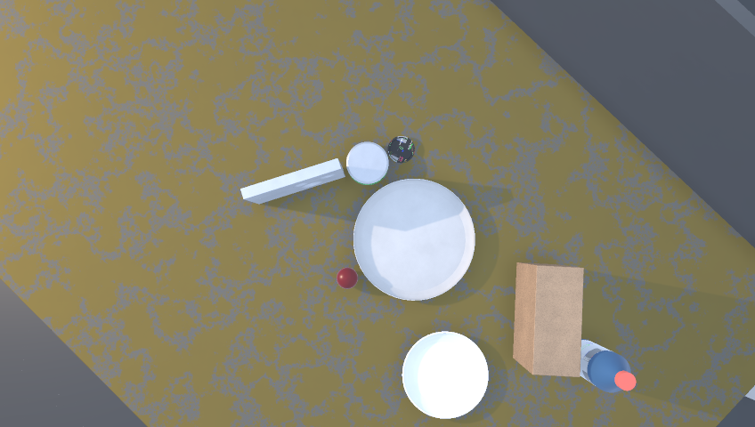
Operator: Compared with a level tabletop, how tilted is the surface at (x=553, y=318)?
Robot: About 0 degrees
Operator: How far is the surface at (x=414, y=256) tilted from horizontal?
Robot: About 0 degrees
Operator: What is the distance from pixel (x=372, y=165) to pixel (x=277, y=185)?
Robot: About 20 centimetres
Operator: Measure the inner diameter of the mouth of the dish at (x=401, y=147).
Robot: About 5 centimetres
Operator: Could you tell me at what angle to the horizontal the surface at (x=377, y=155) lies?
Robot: About 1 degree
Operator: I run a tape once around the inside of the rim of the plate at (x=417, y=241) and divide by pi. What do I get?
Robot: About 24 centimetres
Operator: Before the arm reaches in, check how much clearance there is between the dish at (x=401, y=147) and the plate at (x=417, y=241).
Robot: About 4 centimetres
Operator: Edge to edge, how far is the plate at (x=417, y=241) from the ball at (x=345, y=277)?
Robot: About 1 centimetre
